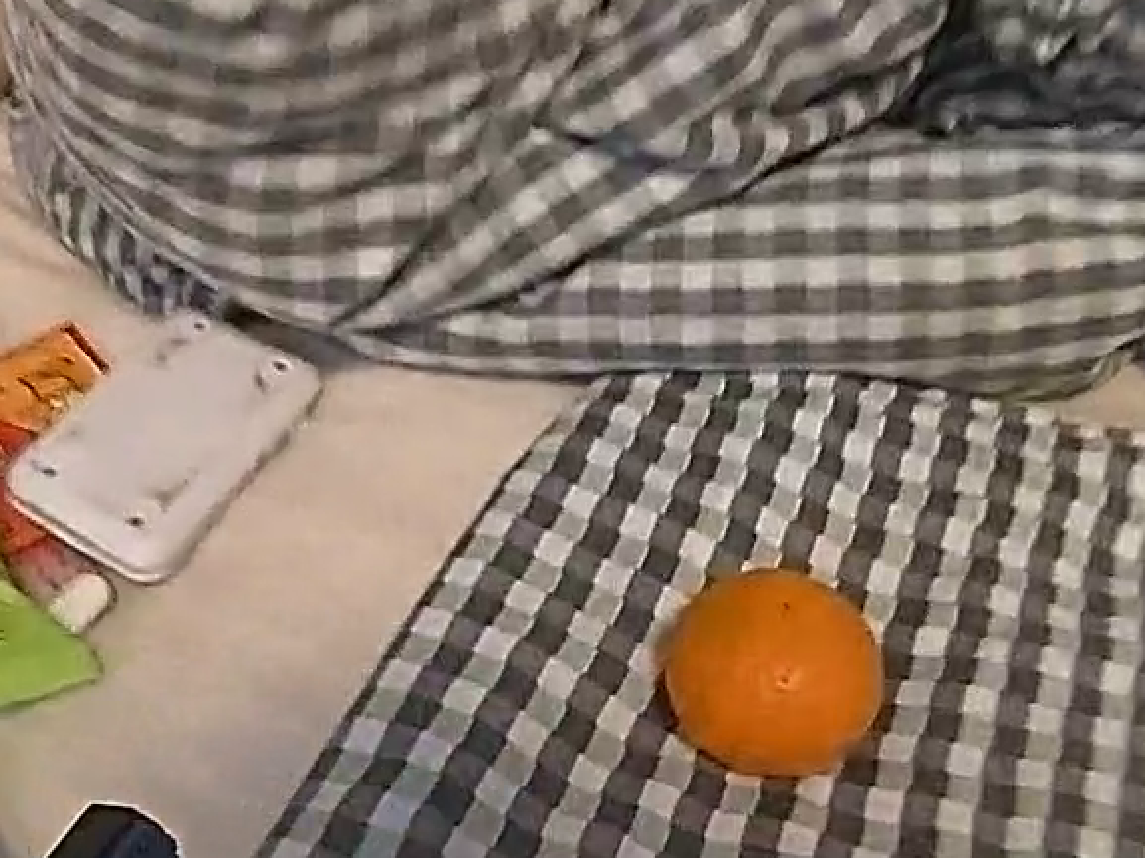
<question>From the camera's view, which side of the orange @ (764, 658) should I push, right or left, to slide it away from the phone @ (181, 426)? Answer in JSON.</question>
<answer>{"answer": "left"}</answer>
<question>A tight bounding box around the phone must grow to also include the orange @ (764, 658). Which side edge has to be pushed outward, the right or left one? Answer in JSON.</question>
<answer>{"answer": "right"}</answer>
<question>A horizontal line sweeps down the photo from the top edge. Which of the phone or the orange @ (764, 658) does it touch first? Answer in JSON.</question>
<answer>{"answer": "the phone"}</answer>
